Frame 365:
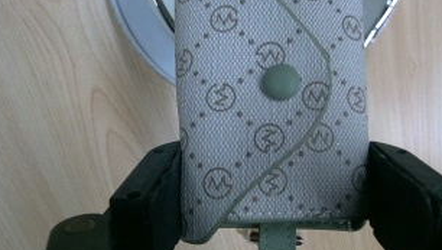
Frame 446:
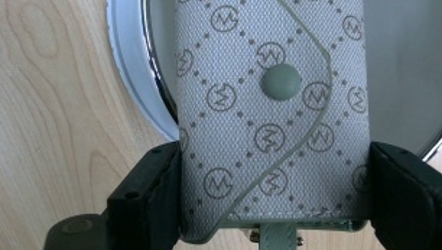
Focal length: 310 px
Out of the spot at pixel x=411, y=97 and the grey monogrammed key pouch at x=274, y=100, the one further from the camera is the spot at pixel x=411, y=97.
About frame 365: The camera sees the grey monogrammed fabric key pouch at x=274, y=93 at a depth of eight centimetres.
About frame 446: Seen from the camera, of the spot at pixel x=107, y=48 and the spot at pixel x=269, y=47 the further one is the spot at pixel x=107, y=48.
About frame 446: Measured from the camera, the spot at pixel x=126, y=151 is nineteen centimetres away.
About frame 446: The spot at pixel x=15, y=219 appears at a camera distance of eighteen centimetres.
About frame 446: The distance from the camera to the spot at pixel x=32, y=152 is seventeen centimetres.
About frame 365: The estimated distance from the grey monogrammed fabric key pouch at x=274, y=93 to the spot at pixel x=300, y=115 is one centimetre.
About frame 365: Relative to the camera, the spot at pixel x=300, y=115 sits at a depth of eight centimetres.
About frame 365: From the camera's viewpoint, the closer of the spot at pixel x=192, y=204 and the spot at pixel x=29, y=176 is the spot at pixel x=192, y=204.
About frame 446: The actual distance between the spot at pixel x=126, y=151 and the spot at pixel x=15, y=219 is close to seven centimetres.
